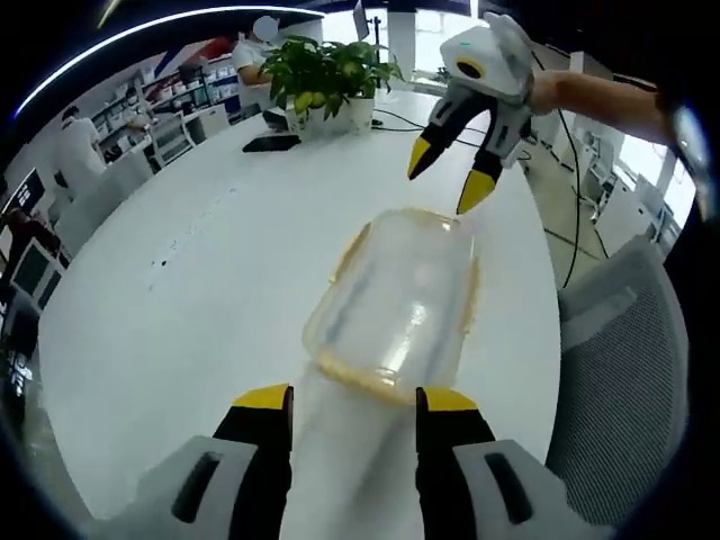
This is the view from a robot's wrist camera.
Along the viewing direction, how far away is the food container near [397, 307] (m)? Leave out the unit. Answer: 0.249
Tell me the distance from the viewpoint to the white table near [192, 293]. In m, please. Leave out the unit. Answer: 0.263
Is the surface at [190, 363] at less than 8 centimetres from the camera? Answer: no
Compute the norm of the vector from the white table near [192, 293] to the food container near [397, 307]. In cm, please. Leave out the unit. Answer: 26.1
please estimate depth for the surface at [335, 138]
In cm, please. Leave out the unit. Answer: 56.3
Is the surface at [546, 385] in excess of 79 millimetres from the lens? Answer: yes
